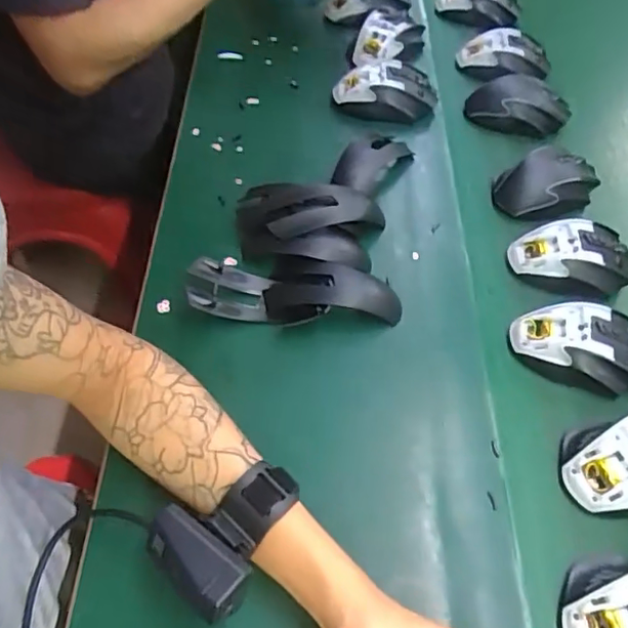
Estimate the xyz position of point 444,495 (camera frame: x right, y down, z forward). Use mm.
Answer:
(96, 134, 425)

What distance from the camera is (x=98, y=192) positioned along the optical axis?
3.069ft

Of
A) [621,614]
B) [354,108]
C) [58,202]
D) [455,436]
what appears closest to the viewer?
[621,614]

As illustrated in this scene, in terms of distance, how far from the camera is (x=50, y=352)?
0.33 m

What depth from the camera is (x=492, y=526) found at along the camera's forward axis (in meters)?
0.42

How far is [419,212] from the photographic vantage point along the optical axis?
1.901ft

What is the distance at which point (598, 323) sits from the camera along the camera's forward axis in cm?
48.1

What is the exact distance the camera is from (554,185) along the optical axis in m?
0.58

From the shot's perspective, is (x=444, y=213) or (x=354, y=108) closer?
(x=444, y=213)

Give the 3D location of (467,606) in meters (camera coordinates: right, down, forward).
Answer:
(0.102, 0.195, 0.382)

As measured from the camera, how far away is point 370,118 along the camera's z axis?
667 mm

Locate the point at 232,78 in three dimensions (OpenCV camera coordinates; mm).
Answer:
(-102, -295, 724)

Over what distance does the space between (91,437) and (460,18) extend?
3.377ft

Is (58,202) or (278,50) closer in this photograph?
(278,50)

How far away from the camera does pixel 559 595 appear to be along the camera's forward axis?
0.40m

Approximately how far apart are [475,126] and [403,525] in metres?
0.49

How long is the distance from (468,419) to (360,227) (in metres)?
0.22

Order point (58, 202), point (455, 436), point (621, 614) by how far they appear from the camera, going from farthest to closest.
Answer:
point (58, 202) → point (455, 436) → point (621, 614)

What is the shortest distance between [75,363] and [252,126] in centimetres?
41.0

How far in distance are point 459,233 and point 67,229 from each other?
2.408 ft

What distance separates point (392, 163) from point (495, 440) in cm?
31.3

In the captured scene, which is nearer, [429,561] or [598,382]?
[429,561]

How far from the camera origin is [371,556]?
39.7cm
